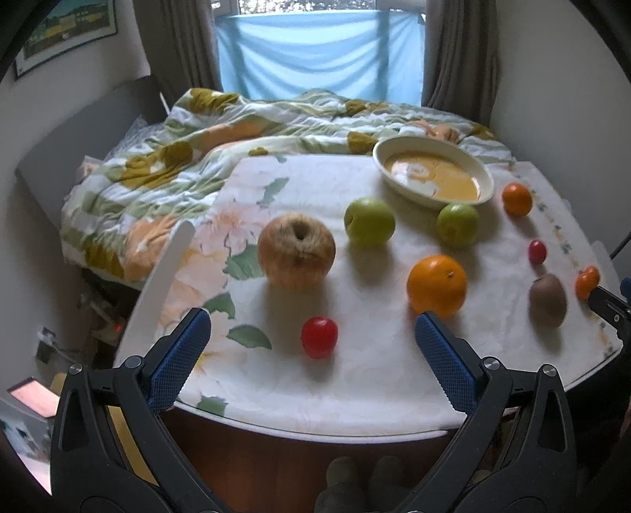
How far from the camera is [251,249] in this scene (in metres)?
0.27

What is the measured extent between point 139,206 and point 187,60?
1027 mm

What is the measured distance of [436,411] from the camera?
14.1 centimetres

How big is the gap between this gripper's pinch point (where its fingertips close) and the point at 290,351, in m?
0.09

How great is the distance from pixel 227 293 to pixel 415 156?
1.212 ft

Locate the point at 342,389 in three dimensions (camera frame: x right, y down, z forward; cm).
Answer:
(2.2, 11.8, 16.7)

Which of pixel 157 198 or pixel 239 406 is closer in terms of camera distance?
pixel 239 406

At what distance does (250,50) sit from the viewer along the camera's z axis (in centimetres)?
115.1

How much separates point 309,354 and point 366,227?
129mm

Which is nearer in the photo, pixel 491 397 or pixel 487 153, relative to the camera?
pixel 491 397

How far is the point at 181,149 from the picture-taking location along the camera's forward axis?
803mm

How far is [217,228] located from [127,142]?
1112 millimetres

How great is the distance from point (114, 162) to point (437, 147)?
1.05 meters

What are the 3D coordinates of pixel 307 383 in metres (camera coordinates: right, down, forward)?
(-0.006, 0.115, 0.172)

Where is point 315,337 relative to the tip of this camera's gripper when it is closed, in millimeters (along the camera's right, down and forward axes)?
(1, 40, 48)

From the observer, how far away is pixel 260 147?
750 millimetres

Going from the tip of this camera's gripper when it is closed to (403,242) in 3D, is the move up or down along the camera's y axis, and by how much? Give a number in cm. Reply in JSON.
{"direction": "up", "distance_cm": 3.3}

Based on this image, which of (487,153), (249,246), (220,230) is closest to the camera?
(249,246)

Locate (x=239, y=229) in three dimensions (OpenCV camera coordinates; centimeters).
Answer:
(-9.4, -1.5, 29.5)

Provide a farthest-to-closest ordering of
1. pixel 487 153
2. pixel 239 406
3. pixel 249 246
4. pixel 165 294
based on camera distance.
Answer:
pixel 487 153 → pixel 249 246 → pixel 165 294 → pixel 239 406

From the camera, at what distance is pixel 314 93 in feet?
3.82

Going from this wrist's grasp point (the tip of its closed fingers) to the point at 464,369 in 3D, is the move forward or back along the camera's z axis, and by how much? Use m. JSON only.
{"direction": "back", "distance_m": 0.066}

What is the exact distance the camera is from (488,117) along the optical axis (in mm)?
1062

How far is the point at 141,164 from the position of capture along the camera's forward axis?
0.74 metres

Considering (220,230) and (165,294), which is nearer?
(165,294)

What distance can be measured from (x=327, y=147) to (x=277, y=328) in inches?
26.83

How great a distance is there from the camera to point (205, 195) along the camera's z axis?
2.224ft
